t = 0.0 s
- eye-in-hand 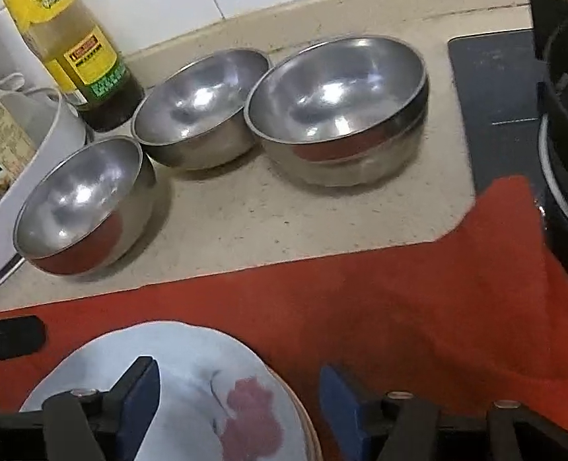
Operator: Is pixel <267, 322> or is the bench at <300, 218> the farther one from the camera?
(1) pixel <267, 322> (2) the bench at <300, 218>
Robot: 2
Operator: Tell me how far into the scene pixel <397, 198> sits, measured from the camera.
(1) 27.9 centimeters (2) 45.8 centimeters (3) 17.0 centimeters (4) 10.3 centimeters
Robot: 1
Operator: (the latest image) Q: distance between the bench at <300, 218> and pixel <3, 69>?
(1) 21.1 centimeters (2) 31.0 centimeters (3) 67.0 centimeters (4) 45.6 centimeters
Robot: 4
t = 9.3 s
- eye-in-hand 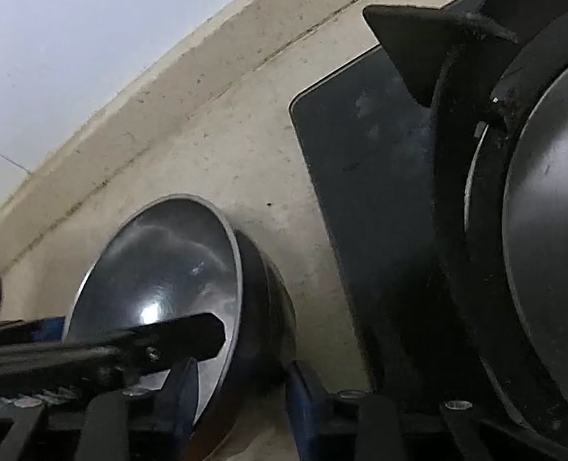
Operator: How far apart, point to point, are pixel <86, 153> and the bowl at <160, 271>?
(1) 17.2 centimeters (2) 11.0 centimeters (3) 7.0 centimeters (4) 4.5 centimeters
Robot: 1
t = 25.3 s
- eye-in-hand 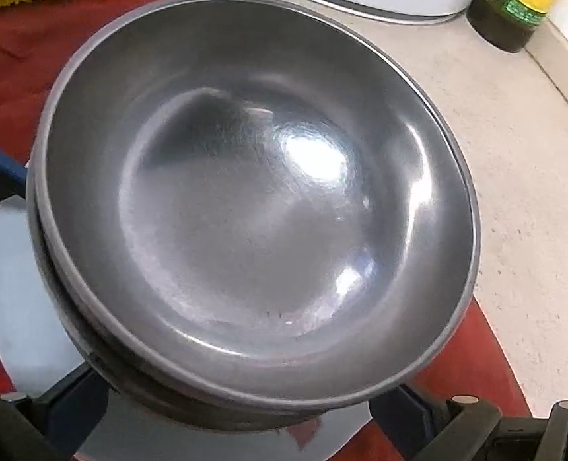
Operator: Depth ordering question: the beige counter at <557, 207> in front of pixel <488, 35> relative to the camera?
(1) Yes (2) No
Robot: 1
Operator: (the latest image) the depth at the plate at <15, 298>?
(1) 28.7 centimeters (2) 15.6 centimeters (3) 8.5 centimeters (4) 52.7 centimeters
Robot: 2
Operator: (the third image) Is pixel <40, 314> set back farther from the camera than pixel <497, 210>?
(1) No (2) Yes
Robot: 1
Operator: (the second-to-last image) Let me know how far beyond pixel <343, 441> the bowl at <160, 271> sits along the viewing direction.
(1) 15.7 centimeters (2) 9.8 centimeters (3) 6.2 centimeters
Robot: 2
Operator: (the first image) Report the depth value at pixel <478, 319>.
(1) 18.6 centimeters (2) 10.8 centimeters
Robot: 1
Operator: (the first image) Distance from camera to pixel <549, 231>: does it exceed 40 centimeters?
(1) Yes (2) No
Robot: 2
